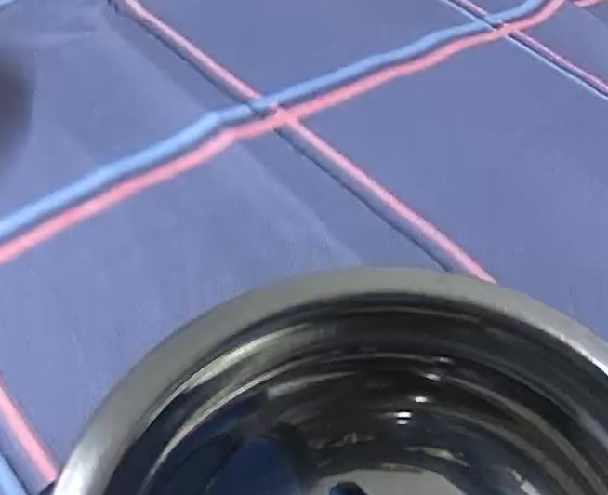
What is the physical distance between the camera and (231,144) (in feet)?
0.824

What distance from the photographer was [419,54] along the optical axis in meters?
0.311

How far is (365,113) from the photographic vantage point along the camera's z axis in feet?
0.896

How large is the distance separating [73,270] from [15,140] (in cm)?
7.2

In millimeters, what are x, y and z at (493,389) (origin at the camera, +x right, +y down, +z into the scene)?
(42, 30, 146)

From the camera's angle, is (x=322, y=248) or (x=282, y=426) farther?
(x=322, y=248)

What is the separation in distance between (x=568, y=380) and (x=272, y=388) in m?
0.063

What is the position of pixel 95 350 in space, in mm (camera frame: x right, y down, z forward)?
(-58, 28, 186)

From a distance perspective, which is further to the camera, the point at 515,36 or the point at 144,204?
the point at 515,36

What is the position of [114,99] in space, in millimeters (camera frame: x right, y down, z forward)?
(-74, -60, 264)

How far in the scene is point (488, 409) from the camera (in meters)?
0.148

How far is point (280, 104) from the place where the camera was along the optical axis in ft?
0.889

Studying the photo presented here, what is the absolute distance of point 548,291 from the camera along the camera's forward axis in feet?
0.727

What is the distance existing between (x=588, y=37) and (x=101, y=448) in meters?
0.348

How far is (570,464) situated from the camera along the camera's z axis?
0.144 meters

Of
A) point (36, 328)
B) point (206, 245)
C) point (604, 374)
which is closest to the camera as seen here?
point (604, 374)

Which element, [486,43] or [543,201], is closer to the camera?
[543,201]

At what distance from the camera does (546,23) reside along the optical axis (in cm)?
35.6

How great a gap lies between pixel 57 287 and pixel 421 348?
0.114 metres

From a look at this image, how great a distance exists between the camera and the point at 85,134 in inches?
9.77

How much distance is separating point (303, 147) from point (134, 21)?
116 mm

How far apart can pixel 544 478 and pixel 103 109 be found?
0.204 meters

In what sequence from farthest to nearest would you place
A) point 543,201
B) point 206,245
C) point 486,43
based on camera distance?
point 486,43 > point 543,201 > point 206,245
